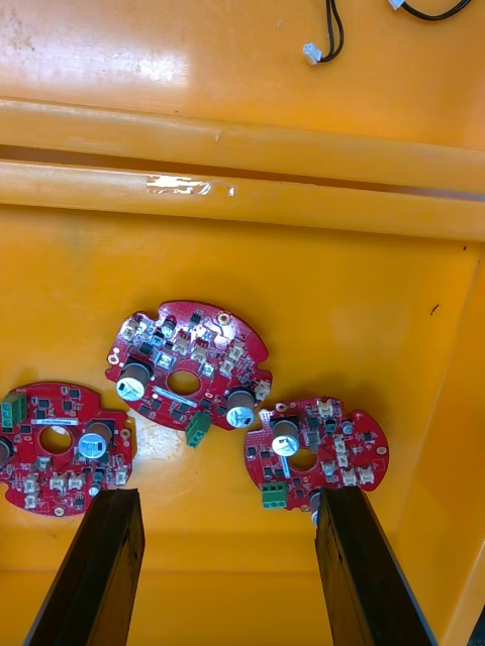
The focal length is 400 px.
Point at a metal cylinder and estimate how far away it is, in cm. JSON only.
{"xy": [133, 382], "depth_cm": 21.4}
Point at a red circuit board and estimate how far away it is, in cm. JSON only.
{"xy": [30, 474], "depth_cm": 24.6}
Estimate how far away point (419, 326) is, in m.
0.236
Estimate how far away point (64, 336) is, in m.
0.228
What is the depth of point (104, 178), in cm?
13.9
